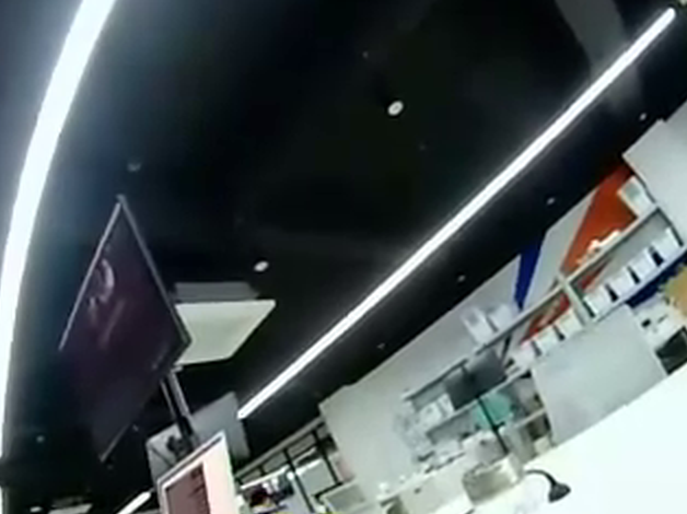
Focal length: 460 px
point [394, 335] further from lens than point [73, 291]
a. Yes b. No
=> a.
point [84, 145] further from lens than point [106, 383]
a. Yes b. No
=> a.
point [591, 95] further from lens than point [125, 119]
a. No b. Yes
=> b.
What's the camera depth reading for point [565, 375]?
a. 4.8 feet b. 2.5 feet
=> a.
